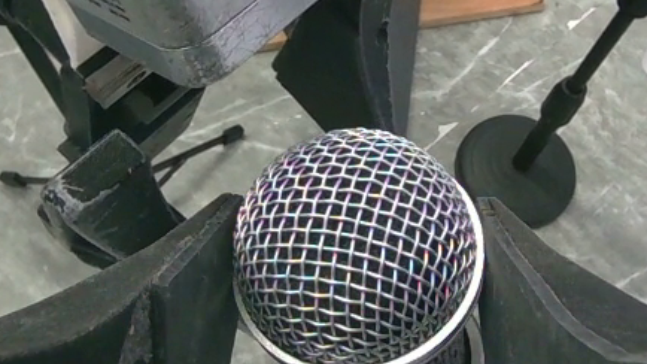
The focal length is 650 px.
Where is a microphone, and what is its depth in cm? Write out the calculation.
Location: (357, 261)
Edges: (242, 314), (473, 306)
Size in the image = √((473 − 242)² + (314 − 306)²) = 231 px
Actual size ≈ 4.4 cm
Depth = focal length × actual size / size in the image = 650 × 4.4 / 231 = 12.4 cm
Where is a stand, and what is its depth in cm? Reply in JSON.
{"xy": [515, 161], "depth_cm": 57.1}
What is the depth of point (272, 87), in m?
0.609
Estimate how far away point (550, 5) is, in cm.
69.4
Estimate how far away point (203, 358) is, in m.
0.109
